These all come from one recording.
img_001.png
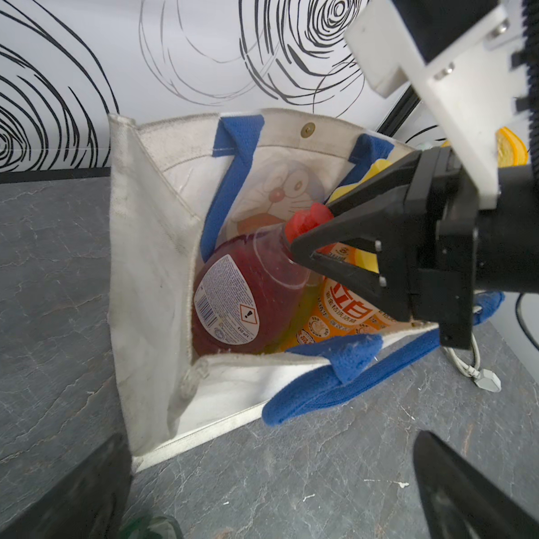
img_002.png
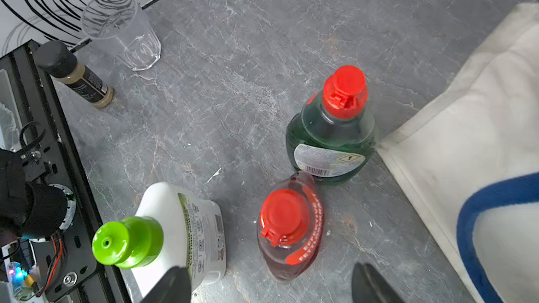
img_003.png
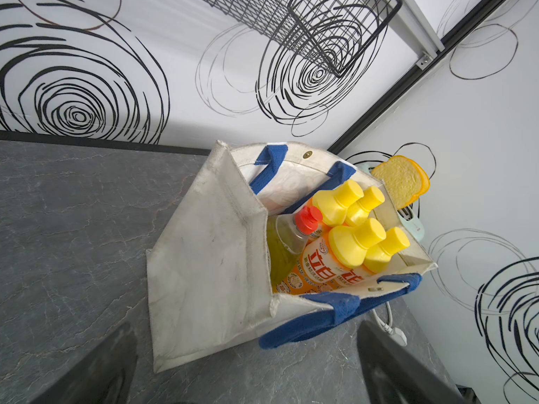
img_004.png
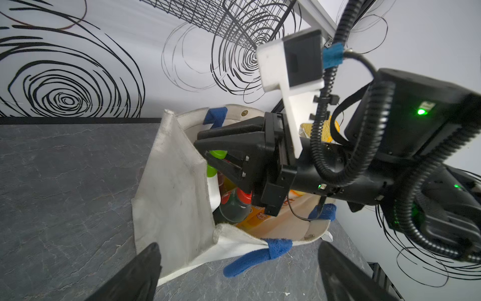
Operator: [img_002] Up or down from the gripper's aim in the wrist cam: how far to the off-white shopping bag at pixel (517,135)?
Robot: That's 0.2 centimeters up, gripper frame.
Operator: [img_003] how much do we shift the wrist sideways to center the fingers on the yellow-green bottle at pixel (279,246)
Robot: Approximately 4.6 centimeters to the right.
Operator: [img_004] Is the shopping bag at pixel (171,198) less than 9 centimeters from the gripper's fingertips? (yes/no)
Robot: no
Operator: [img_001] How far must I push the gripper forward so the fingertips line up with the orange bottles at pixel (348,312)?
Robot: That'd be 16.7 centimeters.
